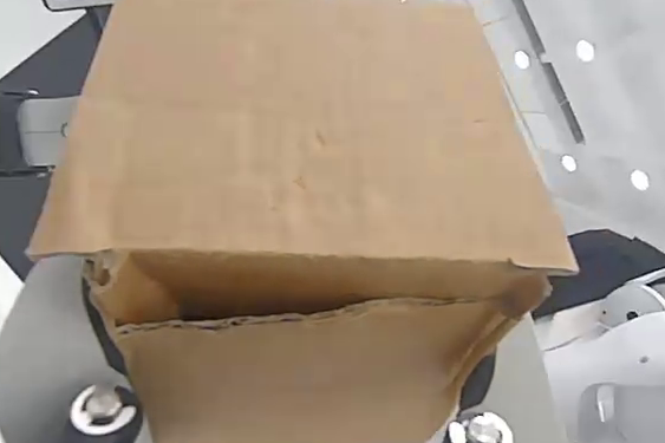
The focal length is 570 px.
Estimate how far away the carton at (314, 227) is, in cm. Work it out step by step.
Actual size ≈ 8.8 cm
Edge pixels: (41, 215), (567, 239)
Size in pixels = √((567 - 41)² + (239 - 215)²) = 527 px
Distance from the camera = focal length × actual size / size in pixels = 570 × 8.8 / 527 = 9.5 cm
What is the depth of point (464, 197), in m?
0.099
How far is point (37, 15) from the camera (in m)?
3.338
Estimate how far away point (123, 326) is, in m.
0.100
